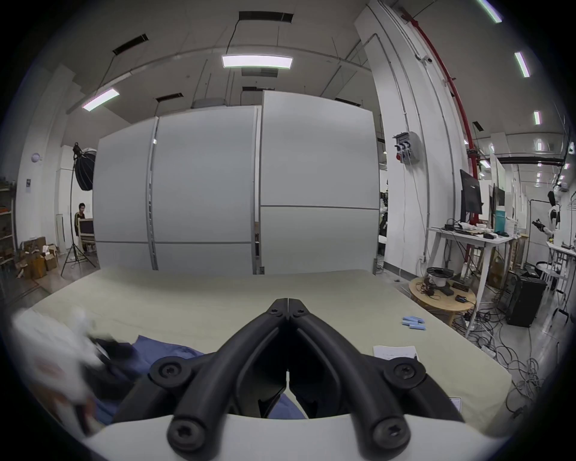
Along the camera's viewing axis, the spot at pixel x=290, y=155 is 1.37 m out.
Along the camera's viewing axis, the spot at pixel x=412, y=129 is 1.58 m out.
Along the camera's viewing axis, the spot at pixel x=347, y=282 is 0.94 m out.
Along the camera's viewing axis, the spot at pixel x=296, y=91 is 5.35 m out.
